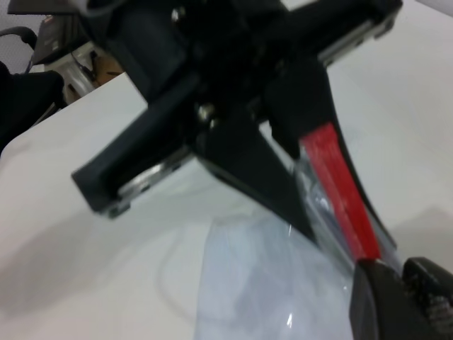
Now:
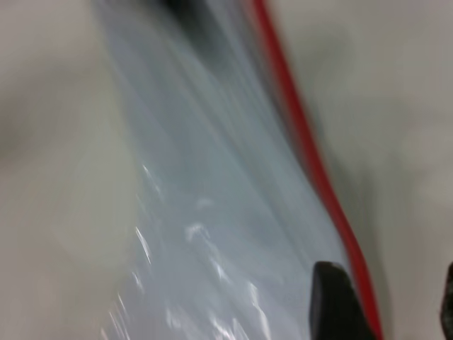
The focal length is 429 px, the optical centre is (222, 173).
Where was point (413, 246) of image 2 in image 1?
out of view
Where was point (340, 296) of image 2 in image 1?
on the gripper
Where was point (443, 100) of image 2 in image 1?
out of view
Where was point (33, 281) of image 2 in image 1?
out of view
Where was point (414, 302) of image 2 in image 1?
out of view
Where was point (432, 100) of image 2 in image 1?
out of view
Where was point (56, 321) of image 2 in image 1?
out of view
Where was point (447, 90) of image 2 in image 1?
out of view
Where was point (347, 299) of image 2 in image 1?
on the gripper
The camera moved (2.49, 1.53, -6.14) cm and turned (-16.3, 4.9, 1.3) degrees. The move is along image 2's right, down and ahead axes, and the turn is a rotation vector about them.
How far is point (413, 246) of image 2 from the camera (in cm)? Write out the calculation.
In image 1: out of view, so can't triangulate
Depth by eye ≈ 26.6 cm
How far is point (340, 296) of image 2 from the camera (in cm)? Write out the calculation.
In image 1: it moves with the camera, so can't triangulate
Depth by eye ≈ 10.2 cm
